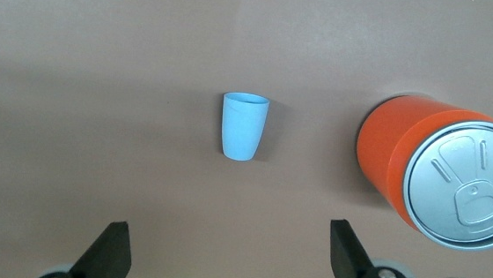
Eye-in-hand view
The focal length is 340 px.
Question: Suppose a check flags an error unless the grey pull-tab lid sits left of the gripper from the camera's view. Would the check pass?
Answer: No.

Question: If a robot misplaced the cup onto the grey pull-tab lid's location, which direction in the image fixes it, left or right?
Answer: Left.

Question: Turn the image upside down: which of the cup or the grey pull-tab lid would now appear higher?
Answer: The grey pull-tab lid.

